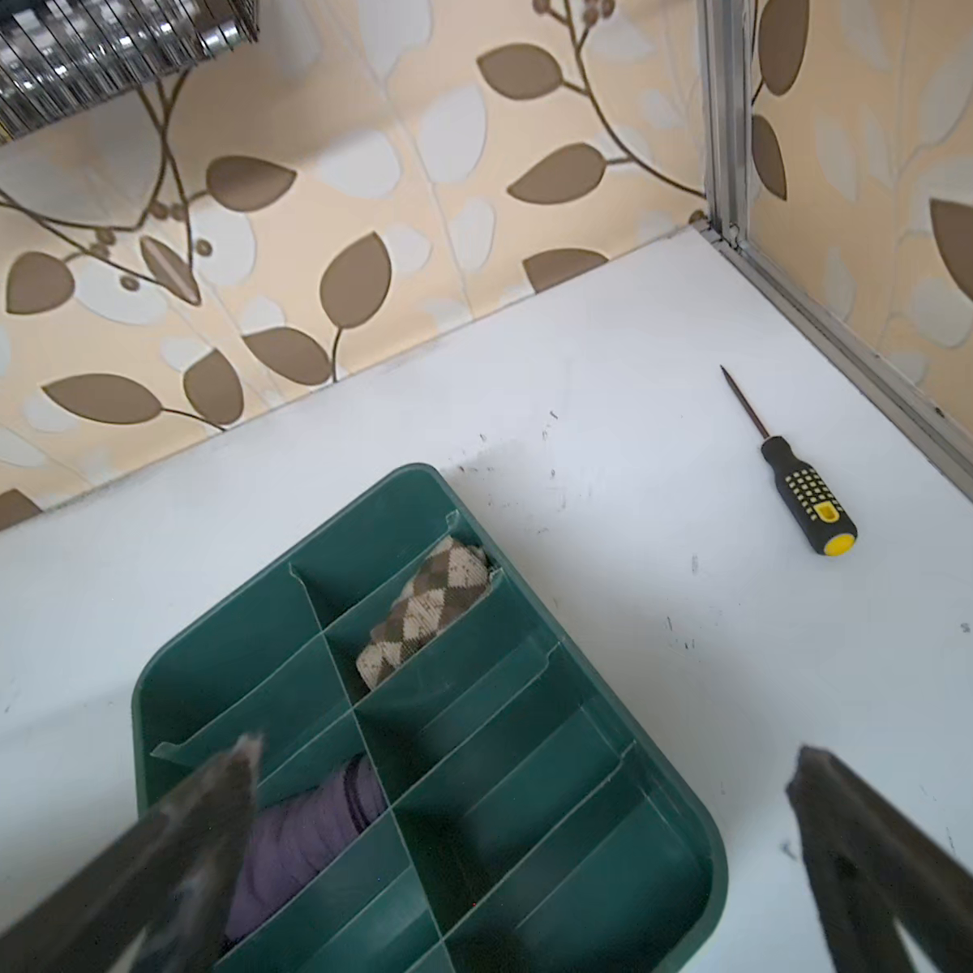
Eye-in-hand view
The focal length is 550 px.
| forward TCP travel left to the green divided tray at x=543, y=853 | 91mm |
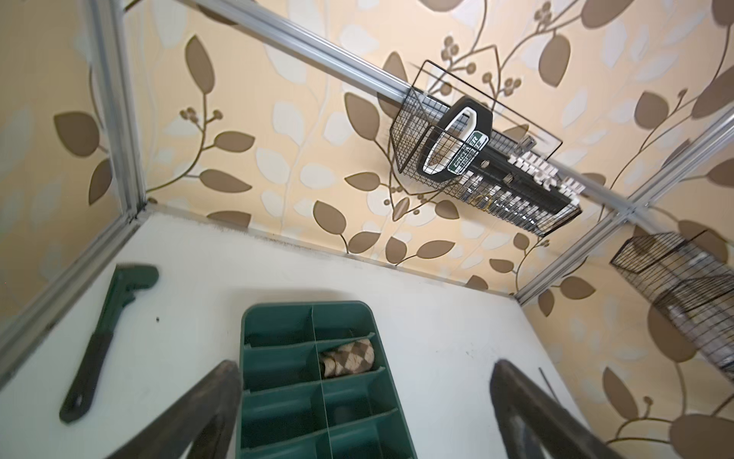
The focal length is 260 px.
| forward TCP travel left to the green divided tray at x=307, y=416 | 188mm |
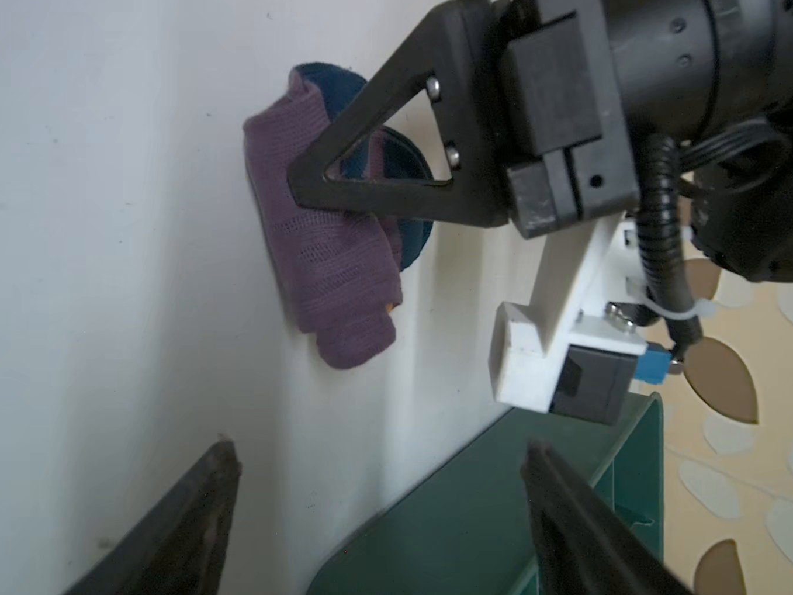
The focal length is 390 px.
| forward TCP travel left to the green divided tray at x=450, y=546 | 50mm |
